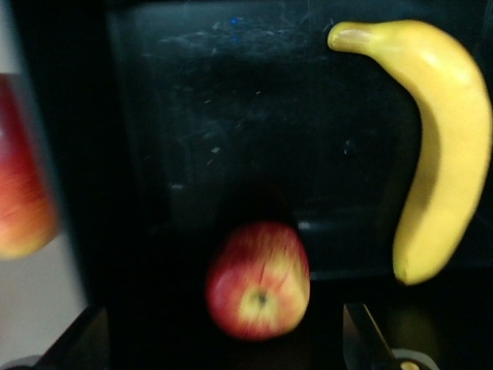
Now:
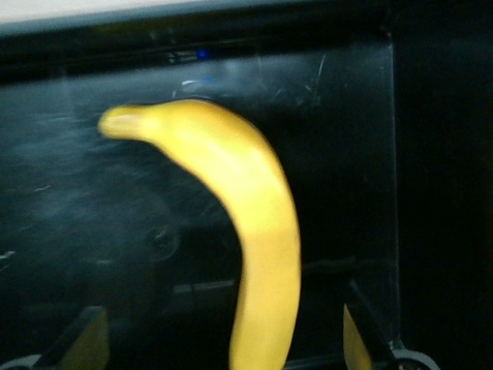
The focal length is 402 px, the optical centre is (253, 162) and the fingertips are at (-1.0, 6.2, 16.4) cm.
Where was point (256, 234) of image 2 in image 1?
[458, 140]
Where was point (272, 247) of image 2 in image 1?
[469, 153]
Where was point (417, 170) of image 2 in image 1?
out of view
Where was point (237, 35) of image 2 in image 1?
out of view
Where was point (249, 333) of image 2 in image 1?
[429, 226]
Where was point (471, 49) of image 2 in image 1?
out of view
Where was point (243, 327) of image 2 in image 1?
[424, 221]
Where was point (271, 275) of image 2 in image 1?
[462, 177]
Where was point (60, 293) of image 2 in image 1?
[254, 187]
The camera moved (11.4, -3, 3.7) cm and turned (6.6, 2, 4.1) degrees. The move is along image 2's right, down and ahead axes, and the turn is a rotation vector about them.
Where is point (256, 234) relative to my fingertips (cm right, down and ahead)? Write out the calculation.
Match in image 1: (458, 140)
Lens distortion: small
Corrected for the turn = (458, 140) rotated by (-6.6, -2, -4.1) degrees = (440, 172)
Disparity in x = 440 - 256 = 184 px
Pixels from centre = 440 - 253 = 187 px
Depth = (focal length * move right - pixels from centre * move ahead) / disparity = (402 * 11.4 - 187 * 3.7) / 184 = (4582.8 - 691.9) / 184 = 3890.9 / 184 = 21.1 cm
Right of the camera = (x - centre x) * depth / focal length = (256 - 253) * 21.1 / 402 = 0.2 cm
Down from the camera = (y - centre y) * depth / focal length = (234 - 162) * 21.1 / 402 = 3.8 cm
Offset = (right, down, depth) - fingertips = (0.2, 3.8, 21.1) - (-1.0, 6.2, 16.4) = (1.2, -2.4, 4.7) cm
Between the fingers? no
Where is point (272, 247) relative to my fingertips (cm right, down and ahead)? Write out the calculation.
Match in image 1: (469, 153)
Lens distortion: small
Corrected for the turn = (469, 153) rotated by (-6.6, -2, -4.1) degrees = (452, 184)
Disparity in x = 452 - 272 = 180 px
Pixels from centre = 452 - 253 = 199 px
Depth = (focal length * move right - pixels from centre * move ahead) / disparity = (402 * 11.4 - 199 * 3.7) / 180 = (4582.8 - 736.3) / 180 = 3846.5 / 180 = 21.4 cm
Right of the camera = (x - centre x) * depth / focal length = (272 - 253) * 21.4 / 402 = 1.0 cm
Down from the camera = (y - centre y) * depth / focal length = (247 - 162) * 21.4 / 402 = 4.5 cm
Offset = (right, down, depth) - fingertips = (1.0, 4.5, 21.4) - (-1.0, 6.2, 16.4) = (2.0, -1.7, 5.0) cm
Between the fingers? no
